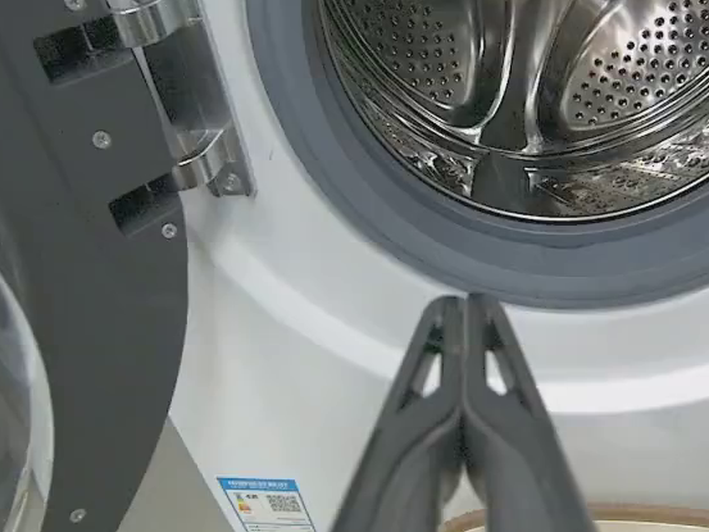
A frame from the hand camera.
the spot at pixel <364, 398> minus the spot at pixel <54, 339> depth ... 15 centimeters
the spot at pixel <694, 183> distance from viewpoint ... 40 centimeters
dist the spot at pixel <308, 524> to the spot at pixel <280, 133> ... 38 centimeters
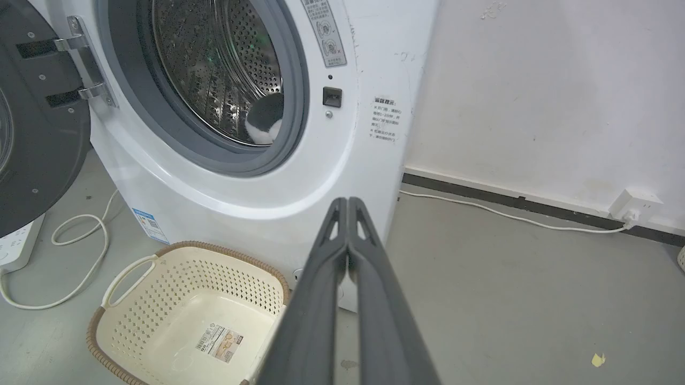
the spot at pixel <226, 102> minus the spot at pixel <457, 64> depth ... -10 centimeters
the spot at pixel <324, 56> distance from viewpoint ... 29 centimeters
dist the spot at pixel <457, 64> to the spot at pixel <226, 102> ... 60 centimeters
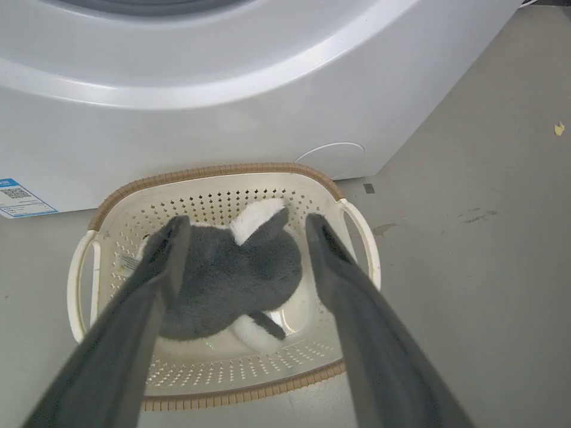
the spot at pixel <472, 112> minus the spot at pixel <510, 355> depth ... 20 centimeters
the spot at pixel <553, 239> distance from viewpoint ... 58 centimeters
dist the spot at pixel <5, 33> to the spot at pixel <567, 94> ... 108 centimeters
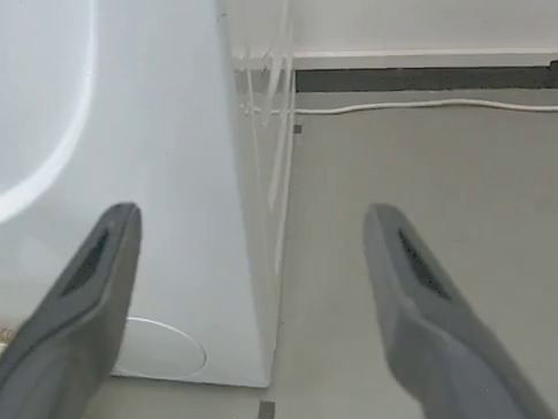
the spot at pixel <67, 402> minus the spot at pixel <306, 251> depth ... -65 centimeters
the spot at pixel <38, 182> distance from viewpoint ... 38 centimeters
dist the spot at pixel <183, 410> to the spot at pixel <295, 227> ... 28 centimeters
